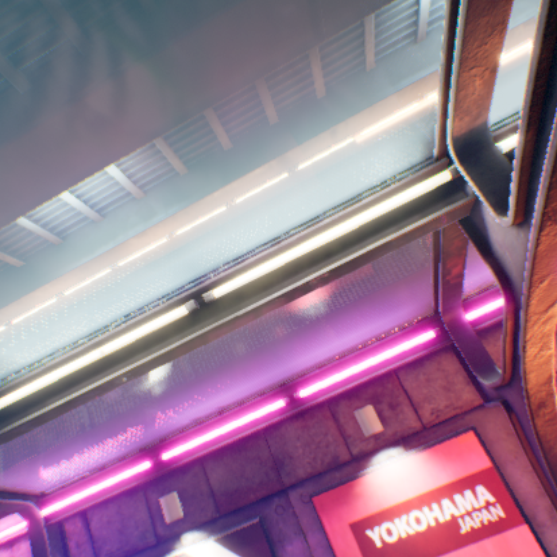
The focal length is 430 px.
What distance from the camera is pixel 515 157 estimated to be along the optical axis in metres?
2.62

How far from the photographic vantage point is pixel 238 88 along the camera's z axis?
11276mm

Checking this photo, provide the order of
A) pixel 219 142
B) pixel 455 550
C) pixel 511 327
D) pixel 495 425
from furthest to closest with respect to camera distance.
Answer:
pixel 219 142 → pixel 495 425 → pixel 455 550 → pixel 511 327

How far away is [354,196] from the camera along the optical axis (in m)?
31.0

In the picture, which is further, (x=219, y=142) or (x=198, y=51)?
(x=219, y=142)

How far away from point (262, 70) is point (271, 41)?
78 cm

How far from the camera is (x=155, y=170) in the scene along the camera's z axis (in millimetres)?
14836

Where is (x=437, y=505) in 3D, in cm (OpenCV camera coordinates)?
(228, 330, 632)

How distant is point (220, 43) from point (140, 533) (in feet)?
33.5

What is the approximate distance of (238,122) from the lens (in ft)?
47.8

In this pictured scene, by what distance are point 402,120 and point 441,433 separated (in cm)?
1210

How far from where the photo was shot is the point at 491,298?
6249 mm

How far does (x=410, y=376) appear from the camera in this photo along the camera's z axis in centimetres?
704

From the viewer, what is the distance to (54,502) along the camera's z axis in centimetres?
667

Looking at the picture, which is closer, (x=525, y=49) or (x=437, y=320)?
(x=437, y=320)

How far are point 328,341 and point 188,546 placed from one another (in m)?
4.10

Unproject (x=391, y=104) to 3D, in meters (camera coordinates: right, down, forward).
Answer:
(3.63, -5.66, 14.64)

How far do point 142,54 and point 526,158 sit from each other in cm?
939

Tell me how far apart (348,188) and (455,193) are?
28.4 metres

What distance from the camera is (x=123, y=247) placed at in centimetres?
1508

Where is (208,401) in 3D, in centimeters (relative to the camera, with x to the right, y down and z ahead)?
(-130, 223, 766)

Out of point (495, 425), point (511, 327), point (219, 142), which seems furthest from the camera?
point (219, 142)
